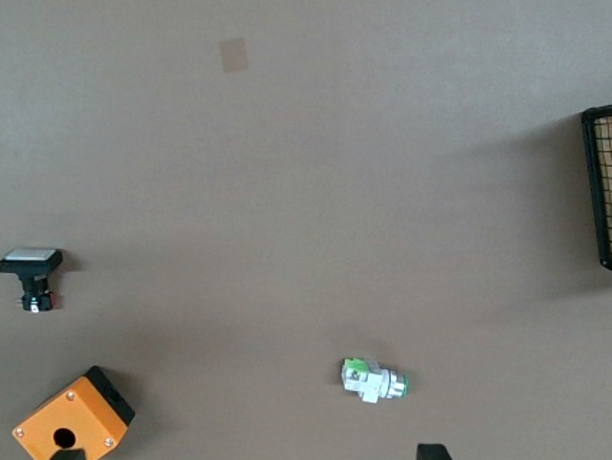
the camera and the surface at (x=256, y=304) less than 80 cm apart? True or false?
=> True.
